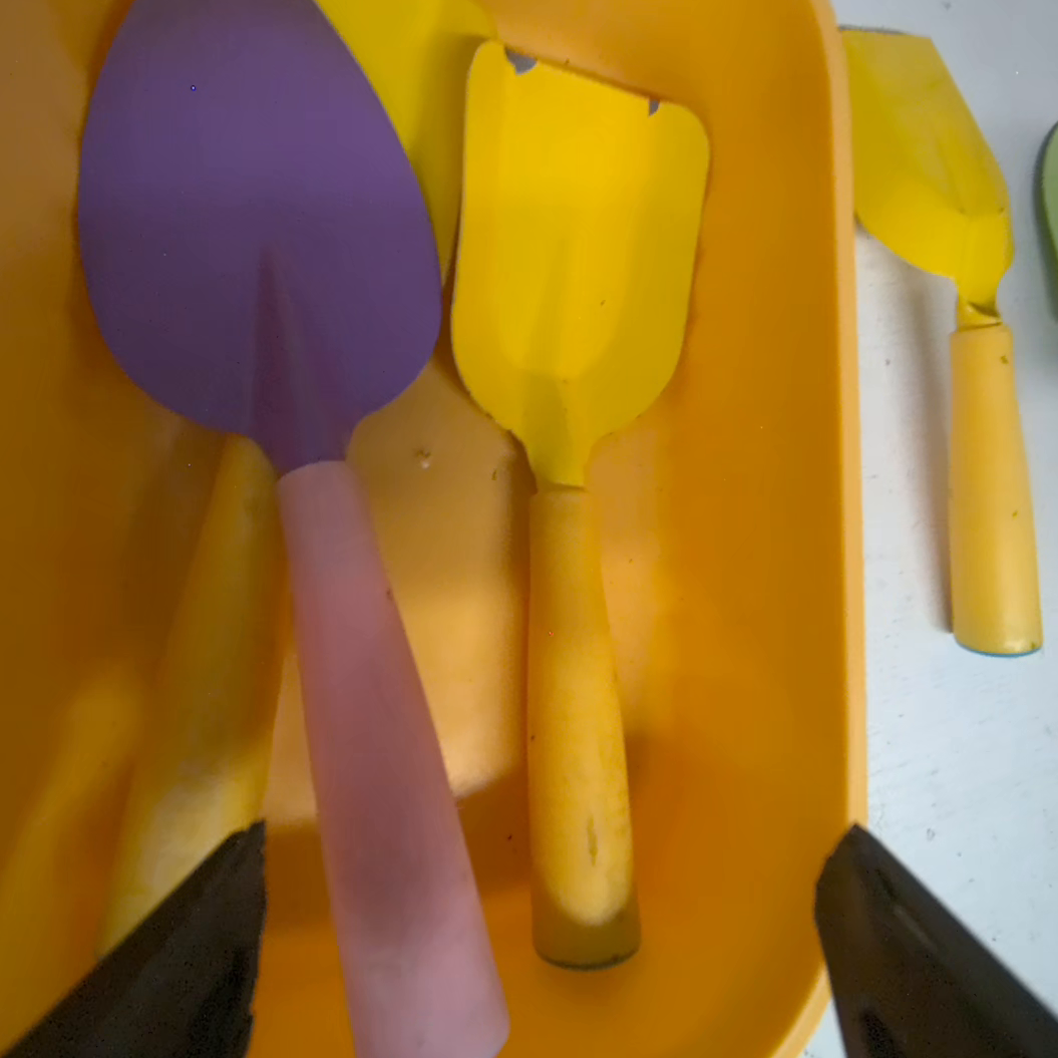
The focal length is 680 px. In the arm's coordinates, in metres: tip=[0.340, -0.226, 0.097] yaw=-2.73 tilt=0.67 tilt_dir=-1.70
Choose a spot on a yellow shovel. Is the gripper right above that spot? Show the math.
Yellow shovel: pixel (578, 252)
Spot straight below the gripper: (427, 719)
Error right in the image ~ 0.032 m
Error up in the image ~ 0.111 m
Image right, in the arm's axes = (cos(yaw), sin(yaw)) = (cos(-2.73), sin(-2.73)) = (-0.916, -0.400)
Image up, in the arm's axes = (-sin(yaw), cos(yaw)) = (0.400, -0.916)
Move = error right * image right + error up * image up = 0.032 * (-0.916, -0.400) + 0.111 * (0.400, -0.916) = (0.015, -0.114) m
Target = tip + move = (0.340, -0.226) + (0.015, -0.114) = (0.355, -0.340) m
Distance to move = sqrt(0.015**2 + (-0.114)**2) = 0.115 m
Lined up (within 0.02 m)? 0.115 >= 0.02, so no
